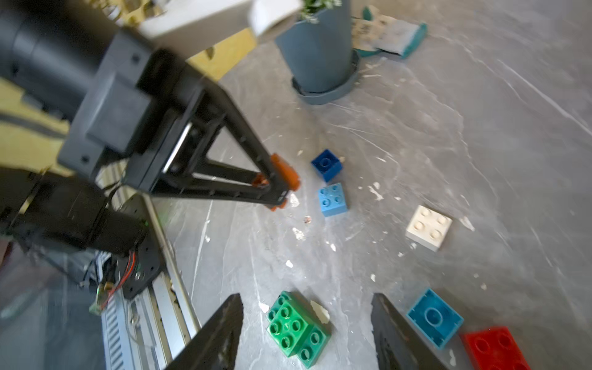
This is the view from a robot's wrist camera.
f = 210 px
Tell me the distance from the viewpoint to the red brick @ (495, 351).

15.7 cm

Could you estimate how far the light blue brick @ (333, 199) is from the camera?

25.7 cm

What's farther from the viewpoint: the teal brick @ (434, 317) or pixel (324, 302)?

pixel (324, 302)

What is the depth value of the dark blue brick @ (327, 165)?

28.3 cm

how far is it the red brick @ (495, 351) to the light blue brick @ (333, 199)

17.8 cm

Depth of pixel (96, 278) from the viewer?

35.8 cm

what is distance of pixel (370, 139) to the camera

30.6 cm

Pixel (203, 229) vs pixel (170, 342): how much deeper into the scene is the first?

7.0 cm

